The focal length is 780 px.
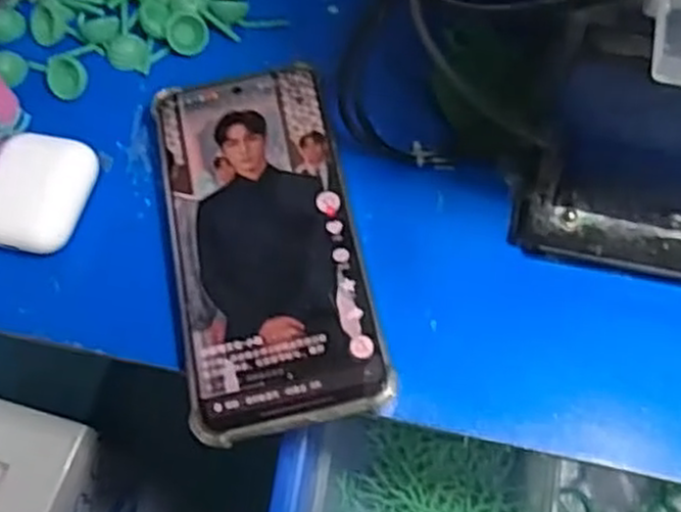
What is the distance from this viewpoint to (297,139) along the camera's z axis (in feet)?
1.121

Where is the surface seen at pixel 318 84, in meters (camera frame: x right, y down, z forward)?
(-0.010, -0.077, 0.351)

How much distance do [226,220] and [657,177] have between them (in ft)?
0.558

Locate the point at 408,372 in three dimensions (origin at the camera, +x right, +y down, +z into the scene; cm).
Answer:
(2.6, 4.5, 30.2)

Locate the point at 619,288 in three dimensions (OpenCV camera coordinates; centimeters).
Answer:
(11.4, 1.3, 31.6)

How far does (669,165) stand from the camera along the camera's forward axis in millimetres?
269

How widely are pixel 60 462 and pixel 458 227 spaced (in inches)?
10.53

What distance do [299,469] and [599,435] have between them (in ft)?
0.458

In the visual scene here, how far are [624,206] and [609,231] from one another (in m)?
0.012

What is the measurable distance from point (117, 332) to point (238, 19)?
0.553ft

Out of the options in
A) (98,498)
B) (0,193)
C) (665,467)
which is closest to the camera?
(665,467)

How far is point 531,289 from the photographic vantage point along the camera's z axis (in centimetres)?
32.0

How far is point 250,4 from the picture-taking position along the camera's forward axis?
0.394 meters

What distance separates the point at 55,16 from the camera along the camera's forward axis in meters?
0.388

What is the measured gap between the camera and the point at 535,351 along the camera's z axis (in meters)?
0.309

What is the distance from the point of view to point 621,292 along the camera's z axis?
1.034ft

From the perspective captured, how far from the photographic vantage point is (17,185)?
13.16 inches

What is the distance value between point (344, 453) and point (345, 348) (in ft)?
0.373

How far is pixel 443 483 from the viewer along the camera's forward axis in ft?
1.321

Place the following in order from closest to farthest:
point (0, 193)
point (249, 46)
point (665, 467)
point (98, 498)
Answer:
1. point (665, 467)
2. point (0, 193)
3. point (249, 46)
4. point (98, 498)

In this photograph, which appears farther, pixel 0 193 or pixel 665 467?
pixel 0 193

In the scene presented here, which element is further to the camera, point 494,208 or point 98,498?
point 98,498

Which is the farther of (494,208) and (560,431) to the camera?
(494,208)
